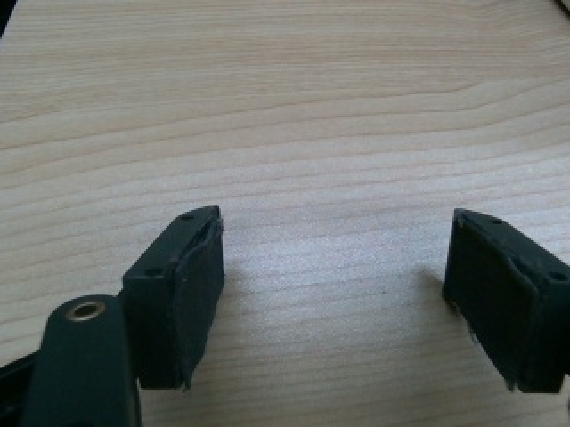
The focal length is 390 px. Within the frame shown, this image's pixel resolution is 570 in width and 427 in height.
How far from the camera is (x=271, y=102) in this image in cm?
14.2

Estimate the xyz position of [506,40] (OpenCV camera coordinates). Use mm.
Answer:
(93, -73, 158)

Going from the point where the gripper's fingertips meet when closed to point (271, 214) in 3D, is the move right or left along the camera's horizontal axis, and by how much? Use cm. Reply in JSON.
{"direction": "left", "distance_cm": 1.8}

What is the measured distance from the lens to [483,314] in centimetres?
7.9

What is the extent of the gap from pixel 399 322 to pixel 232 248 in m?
0.051

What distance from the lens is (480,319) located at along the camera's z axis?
0.262 ft

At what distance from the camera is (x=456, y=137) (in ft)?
0.434

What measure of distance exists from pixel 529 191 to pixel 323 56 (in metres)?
0.091

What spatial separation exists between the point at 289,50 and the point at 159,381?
13.2 cm

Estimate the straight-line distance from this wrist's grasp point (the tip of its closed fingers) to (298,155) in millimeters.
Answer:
33

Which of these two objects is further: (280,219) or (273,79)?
(273,79)

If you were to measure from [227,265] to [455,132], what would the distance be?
9.1 cm

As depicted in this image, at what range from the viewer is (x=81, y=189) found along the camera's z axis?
125 mm

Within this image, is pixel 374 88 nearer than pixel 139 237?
No

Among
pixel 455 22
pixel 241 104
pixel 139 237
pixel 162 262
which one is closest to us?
pixel 162 262

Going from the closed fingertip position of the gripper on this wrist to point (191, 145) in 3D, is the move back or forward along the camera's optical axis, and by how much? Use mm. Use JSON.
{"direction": "forward", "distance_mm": 20}

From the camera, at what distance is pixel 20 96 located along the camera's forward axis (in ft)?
0.478

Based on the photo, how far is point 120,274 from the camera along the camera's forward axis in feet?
0.362

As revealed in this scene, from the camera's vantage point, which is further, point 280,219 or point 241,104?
point 241,104

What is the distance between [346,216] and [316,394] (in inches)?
2.01

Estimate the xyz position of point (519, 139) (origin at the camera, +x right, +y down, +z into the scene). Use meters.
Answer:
(0.082, -0.026, 0.131)

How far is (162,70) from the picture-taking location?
15.2 cm

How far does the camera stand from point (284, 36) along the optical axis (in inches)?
6.33

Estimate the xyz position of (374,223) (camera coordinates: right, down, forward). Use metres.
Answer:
(0.027, 0.003, 0.117)

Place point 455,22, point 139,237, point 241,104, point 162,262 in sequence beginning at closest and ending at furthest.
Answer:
point 162,262 < point 139,237 < point 241,104 < point 455,22

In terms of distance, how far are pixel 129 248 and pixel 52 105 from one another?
2.73 inches

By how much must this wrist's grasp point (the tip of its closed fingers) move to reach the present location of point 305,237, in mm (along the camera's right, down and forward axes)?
(-8, 0, 2)
